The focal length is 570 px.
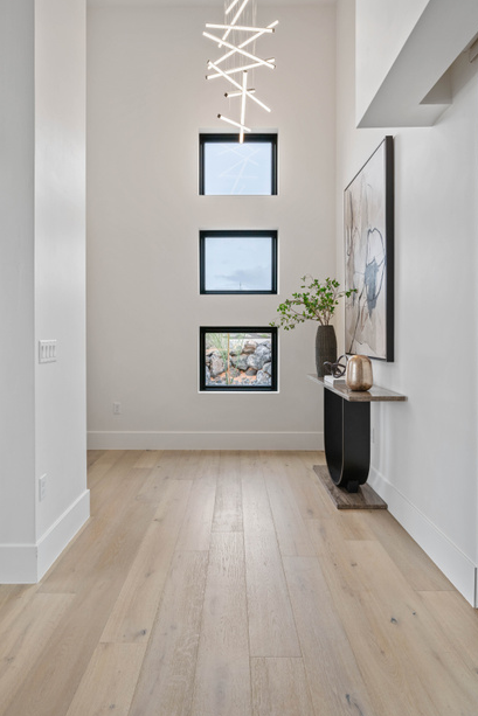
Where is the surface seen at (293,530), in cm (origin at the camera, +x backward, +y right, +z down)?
(-306, 29, 92)

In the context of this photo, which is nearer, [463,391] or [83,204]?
[463,391]

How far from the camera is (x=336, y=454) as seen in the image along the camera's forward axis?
3933mm

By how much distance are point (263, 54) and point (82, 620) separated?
476 centimetres

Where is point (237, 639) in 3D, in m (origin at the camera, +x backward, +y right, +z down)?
(-1.94, 0.00, 0.95)

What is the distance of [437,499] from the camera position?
264 cm

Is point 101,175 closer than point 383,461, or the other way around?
point 383,461

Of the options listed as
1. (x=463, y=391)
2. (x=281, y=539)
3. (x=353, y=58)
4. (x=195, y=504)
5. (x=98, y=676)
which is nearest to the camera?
(x=98, y=676)

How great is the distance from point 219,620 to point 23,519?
94 cm

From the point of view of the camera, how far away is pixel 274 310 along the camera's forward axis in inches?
203

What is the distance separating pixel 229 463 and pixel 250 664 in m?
2.85

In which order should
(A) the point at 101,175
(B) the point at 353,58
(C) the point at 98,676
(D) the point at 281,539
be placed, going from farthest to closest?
(A) the point at 101,175, (B) the point at 353,58, (D) the point at 281,539, (C) the point at 98,676

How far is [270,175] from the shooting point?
5204mm

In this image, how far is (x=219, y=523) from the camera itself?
316 cm

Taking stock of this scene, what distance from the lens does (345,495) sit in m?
3.65

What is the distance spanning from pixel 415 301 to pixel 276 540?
4.64 ft

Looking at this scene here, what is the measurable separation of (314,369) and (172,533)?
2.53 metres

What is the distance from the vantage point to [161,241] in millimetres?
5095

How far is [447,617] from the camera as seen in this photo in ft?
6.94

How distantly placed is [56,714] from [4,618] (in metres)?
0.65

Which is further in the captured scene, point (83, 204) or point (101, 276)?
point (101, 276)

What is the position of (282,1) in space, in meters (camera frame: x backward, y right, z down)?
(-4.94, 0.38, -3.12)

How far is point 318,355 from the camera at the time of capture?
4335mm
